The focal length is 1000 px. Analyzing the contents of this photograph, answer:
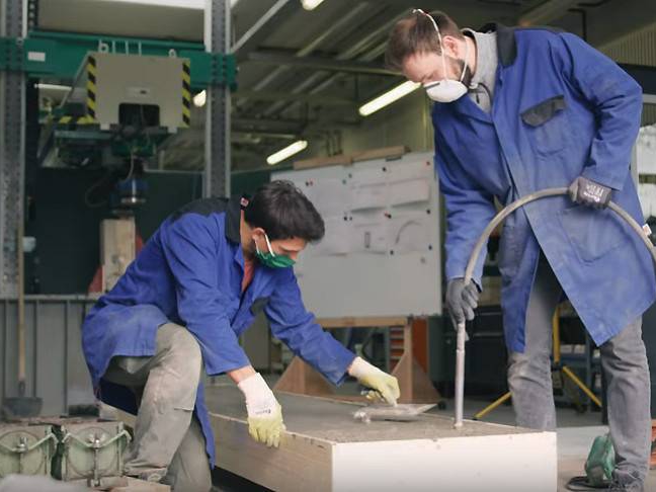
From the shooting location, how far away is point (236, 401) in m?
3.73

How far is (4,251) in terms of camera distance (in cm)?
681

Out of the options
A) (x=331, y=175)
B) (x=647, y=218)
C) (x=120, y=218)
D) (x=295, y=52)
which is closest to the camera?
(x=647, y=218)

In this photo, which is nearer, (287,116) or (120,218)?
(120,218)

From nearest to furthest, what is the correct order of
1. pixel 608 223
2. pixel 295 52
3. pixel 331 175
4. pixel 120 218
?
pixel 608 223 → pixel 331 175 → pixel 120 218 → pixel 295 52

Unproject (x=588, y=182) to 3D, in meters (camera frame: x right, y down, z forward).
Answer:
(0.69, -0.17, 2.62)

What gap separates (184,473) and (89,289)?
18.3 feet

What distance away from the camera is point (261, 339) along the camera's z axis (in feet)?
37.6

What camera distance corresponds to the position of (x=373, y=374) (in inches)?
120

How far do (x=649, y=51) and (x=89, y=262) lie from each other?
5183 millimetres

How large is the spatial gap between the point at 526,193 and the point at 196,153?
51.8 ft

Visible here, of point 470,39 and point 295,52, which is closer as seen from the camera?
point 470,39

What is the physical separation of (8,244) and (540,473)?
17.1 feet

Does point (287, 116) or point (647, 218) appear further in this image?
point (287, 116)

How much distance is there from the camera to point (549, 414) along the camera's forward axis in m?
2.85

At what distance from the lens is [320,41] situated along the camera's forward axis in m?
10.5

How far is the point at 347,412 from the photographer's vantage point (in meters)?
3.27

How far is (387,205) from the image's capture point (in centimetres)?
643

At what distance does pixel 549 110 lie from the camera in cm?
276

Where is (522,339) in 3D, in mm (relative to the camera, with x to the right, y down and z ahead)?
(554, 266, 2833)

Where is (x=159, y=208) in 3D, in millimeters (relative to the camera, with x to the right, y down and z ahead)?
(-1590, -358, 9457)

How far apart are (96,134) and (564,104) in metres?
4.83

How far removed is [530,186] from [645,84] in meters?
2.87
